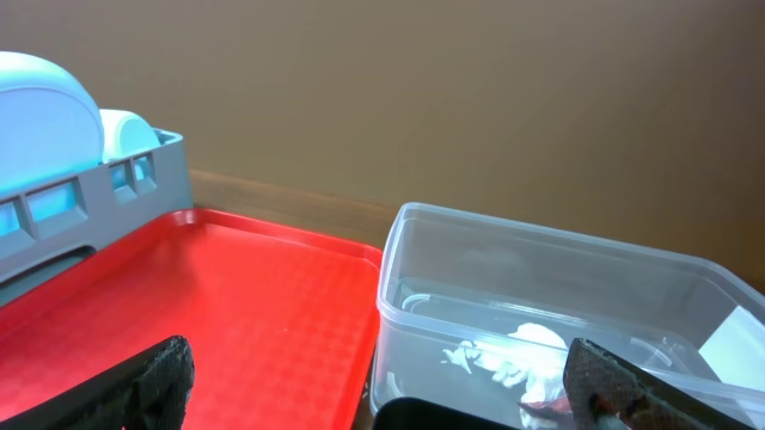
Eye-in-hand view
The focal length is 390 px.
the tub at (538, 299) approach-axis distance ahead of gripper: 26.7cm
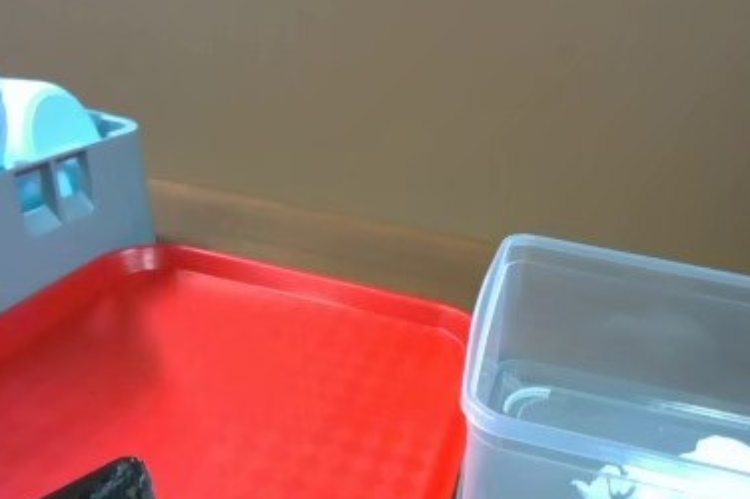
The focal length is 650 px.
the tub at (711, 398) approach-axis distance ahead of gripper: 26.9cm
